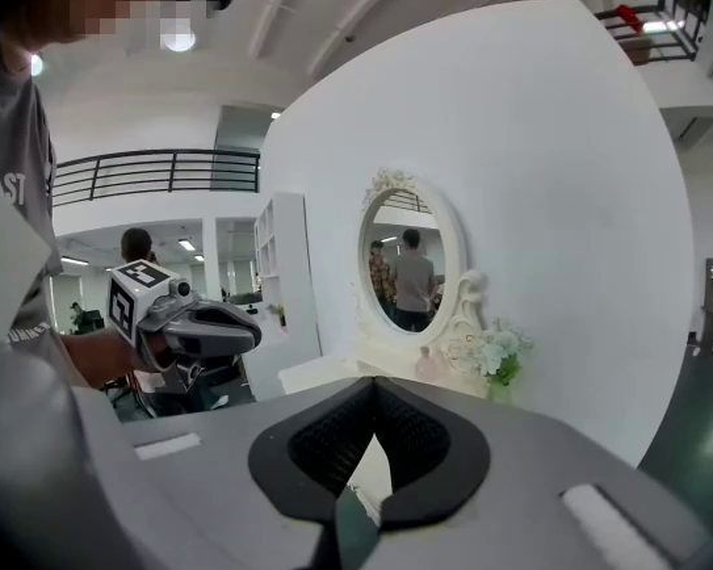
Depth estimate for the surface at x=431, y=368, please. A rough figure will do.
61 centimetres.
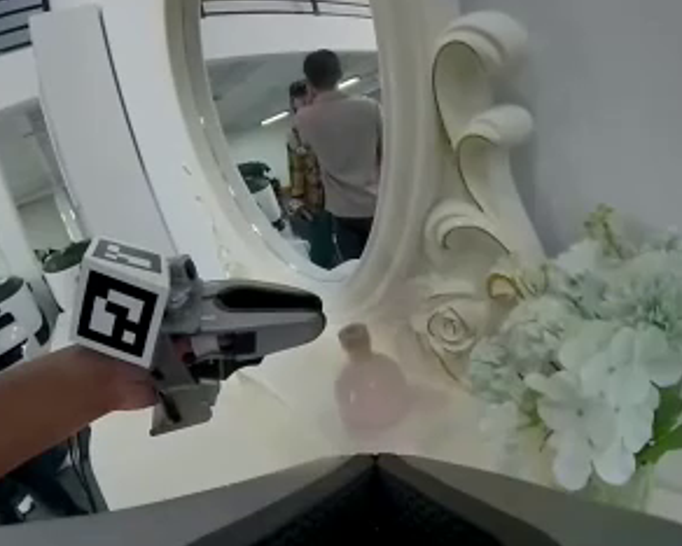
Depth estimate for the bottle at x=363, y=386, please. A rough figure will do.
35 centimetres.
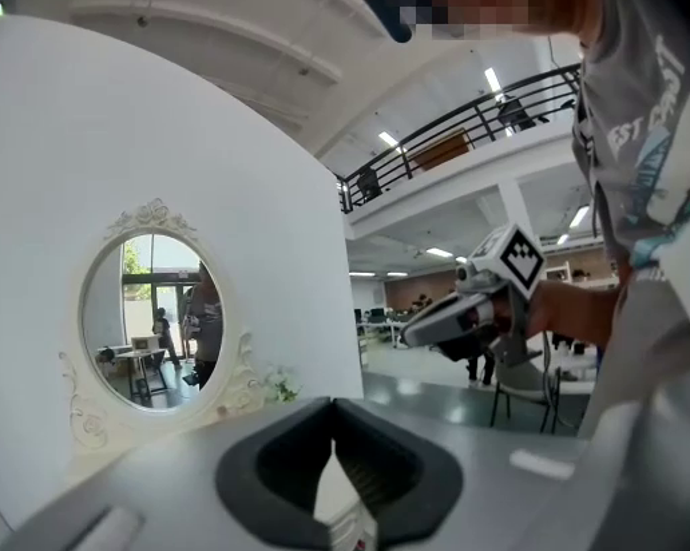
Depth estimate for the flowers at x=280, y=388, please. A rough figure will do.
58 centimetres.
